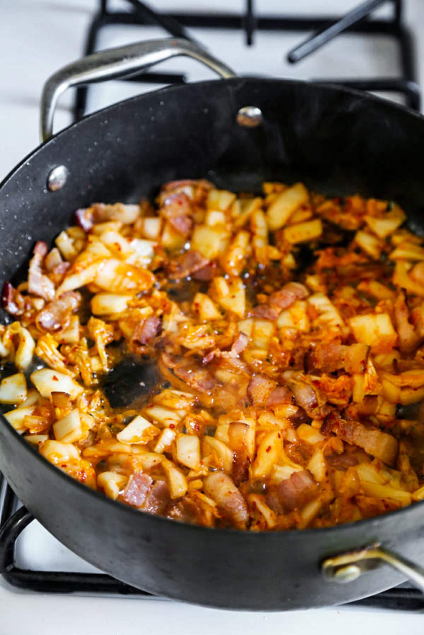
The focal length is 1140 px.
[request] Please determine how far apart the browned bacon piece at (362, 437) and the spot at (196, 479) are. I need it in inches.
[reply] roughly 3.6 in
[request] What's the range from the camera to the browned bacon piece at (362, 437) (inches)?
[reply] roughly 23.6 in
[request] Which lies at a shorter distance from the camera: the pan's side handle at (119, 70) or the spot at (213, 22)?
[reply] the pan's side handle at (119, 70)
